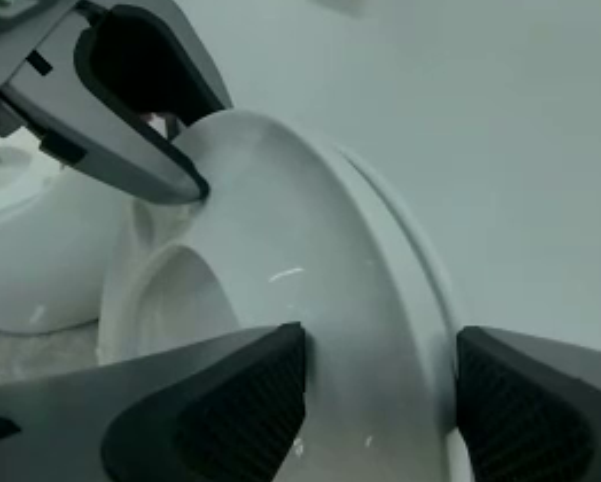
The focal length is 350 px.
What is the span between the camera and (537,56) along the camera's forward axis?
23.8 centimetres

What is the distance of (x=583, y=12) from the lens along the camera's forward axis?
188 mm

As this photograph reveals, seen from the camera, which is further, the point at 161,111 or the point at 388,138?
the point at 388,138

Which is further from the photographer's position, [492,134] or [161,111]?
[492,134]

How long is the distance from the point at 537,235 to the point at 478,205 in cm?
7.3

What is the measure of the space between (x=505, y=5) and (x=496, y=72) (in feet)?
0.228

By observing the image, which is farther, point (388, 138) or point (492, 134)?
point (388, 138)

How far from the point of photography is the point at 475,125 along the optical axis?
316 millimetres

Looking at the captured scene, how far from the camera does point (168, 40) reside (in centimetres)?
16.4

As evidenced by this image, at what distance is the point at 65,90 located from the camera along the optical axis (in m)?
0.124

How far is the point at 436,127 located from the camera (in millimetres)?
358

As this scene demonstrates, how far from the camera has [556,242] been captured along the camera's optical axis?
0.920 ft

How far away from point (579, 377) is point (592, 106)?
0.285 metres

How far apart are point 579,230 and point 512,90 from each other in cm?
15.2

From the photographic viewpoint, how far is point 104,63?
168mm

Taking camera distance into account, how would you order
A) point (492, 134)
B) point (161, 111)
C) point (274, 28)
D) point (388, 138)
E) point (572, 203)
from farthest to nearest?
point (274, 28) → point (388, 138) → point (492, 134) → point (572, 203) → point (161, 111)

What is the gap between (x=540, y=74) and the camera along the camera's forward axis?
24.2 cm

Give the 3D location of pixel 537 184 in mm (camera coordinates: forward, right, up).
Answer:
(279, 226, 46)

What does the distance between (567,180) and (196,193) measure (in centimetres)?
30.6

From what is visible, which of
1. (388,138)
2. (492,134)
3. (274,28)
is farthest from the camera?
(274,28)

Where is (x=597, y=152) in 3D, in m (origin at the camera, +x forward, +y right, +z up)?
(0.222, 0.254, 0.066)

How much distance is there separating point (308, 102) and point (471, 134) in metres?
0.310

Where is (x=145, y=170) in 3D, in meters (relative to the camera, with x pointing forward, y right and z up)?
(0.149, -0.068, 0.028)
